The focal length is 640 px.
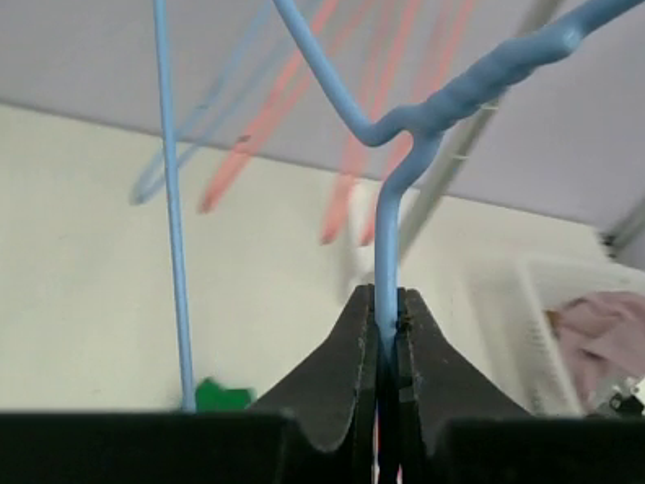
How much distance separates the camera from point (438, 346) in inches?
4.18

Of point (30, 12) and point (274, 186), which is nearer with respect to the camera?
point (30, 12)

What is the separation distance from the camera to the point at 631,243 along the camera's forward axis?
1098mm

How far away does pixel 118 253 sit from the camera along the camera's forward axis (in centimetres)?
70.3

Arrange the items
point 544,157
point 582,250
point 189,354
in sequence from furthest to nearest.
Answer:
point 582,250 > point 544,157 > point 189,354

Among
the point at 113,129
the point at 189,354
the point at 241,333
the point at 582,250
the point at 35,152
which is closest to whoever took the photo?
the point at 189,354

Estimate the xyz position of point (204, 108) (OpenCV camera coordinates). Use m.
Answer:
(-0.145, -0.167, 0.810)

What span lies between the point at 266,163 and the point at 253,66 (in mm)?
149

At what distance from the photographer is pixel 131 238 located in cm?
72.1

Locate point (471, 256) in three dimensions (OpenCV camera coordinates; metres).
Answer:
(0.219, 0.021, 0.913)

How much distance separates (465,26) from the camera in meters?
0.757

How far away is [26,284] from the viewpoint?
2.109 feet

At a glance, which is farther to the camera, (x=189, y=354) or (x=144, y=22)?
(x=144, y=22)

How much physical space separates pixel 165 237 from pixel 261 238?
0.113m

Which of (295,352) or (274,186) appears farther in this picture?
(274,186)

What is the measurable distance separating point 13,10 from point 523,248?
29.13 inches

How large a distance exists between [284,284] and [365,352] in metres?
0.654

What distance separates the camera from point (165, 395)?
2.028 ft

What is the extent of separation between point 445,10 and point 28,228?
51.8 cm

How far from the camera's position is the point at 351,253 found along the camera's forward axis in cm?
81.5

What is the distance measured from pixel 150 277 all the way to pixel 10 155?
0.696 feet

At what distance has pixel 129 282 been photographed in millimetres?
683

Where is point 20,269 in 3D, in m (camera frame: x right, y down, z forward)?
(-0.289, 0.026, 0.650)
